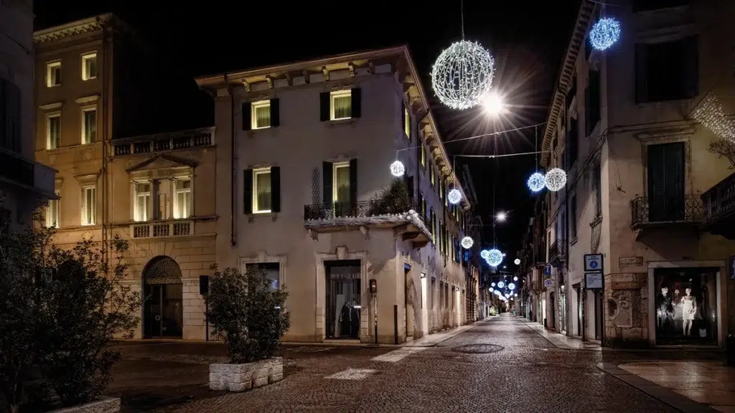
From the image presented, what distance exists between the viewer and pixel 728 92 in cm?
1919

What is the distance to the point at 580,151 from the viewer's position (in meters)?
26.5

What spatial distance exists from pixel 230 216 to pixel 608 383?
18.4m

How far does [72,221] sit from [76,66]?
7.81 m

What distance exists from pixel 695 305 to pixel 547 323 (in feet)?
67.6

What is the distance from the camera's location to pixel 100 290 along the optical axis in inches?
307

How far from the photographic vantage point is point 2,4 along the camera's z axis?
51.3 ft

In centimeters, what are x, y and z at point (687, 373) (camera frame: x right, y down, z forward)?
(722, 378, 1339)

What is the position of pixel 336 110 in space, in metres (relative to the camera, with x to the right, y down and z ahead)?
(-1.32, -4.14, 25.70)

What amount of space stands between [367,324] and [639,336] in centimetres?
1003

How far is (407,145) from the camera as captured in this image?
27094mm

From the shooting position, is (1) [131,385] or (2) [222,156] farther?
(2) [222,156]

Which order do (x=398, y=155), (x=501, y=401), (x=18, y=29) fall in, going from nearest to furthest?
(x=501, y=401), (x=18, y=29), (x=398, y=155)

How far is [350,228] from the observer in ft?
80.2

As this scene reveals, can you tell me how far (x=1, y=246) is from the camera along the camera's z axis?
24.2ft

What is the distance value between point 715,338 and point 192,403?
1736 cm

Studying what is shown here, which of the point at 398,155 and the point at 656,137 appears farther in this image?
the point at 398,155

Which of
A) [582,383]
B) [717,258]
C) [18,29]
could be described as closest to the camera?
[582,383]

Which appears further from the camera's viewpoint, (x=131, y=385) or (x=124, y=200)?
(x=124, y=200)

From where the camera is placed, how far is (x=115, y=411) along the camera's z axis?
25.2 ft

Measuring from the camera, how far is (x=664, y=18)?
20344 mm

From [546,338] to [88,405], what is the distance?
24.0 m

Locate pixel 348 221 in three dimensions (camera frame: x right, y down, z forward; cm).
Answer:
(-77, 60, 2405)
